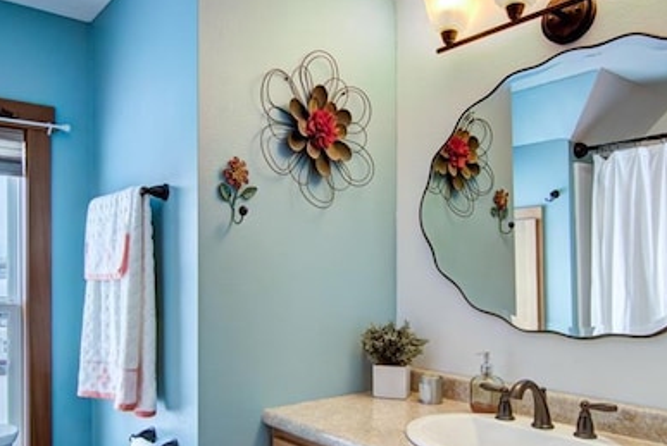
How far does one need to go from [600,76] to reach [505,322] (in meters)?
0.77

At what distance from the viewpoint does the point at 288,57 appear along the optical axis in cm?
185

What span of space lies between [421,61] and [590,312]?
1079 millimetres

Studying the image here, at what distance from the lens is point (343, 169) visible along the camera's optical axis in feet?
6.55

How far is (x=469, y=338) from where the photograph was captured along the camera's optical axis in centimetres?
190

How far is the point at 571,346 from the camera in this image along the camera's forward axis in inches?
65.3

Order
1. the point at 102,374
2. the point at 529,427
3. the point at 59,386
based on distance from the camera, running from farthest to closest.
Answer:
the point at 59,386 → the point at 102,374 → the point at 529,427

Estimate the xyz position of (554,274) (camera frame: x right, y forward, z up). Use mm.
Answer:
(665, 1724, -164)

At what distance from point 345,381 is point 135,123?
1202 millimetres

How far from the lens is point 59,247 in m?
2.21

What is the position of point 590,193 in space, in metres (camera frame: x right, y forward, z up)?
(0.74, 1.67, 0.08)

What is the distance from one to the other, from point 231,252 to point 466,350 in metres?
0.88

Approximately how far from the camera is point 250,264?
1694 millimetres

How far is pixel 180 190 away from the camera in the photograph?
1.69 meters

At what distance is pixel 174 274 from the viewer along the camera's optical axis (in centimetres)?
169

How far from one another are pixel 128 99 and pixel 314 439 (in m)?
1.40

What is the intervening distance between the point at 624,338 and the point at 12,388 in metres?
2.20

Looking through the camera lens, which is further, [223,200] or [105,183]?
[105,183]

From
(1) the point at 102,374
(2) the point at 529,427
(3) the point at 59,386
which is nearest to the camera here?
(2) the point at 529,427

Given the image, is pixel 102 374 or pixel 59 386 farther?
pixel 59 386

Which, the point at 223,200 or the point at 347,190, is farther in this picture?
the point at 347,190

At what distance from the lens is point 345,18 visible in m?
2.05

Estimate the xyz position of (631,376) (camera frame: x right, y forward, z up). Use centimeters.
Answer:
(81, 153, -42)
